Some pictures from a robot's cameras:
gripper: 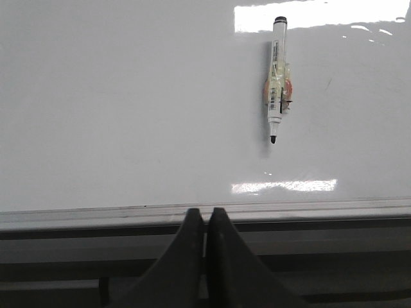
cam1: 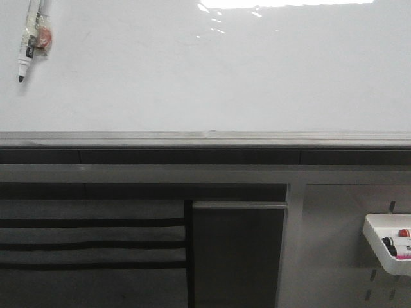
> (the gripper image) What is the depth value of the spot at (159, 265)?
Roughly 7.7 centimetres from the viewpoint.
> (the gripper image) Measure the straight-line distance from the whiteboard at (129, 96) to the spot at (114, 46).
The distance is about 6.5 centimetres.
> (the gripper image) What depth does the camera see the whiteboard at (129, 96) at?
Somewhere near 35.0 centimetres.
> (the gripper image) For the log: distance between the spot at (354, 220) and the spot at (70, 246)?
Somewhere around 28.3 centimetres.
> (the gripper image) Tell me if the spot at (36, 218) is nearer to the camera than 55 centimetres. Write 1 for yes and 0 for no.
1
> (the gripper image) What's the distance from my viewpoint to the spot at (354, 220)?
The depth is 32.1 centimetres.
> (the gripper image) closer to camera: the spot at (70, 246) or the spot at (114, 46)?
Closer: the spot at (70, 246)
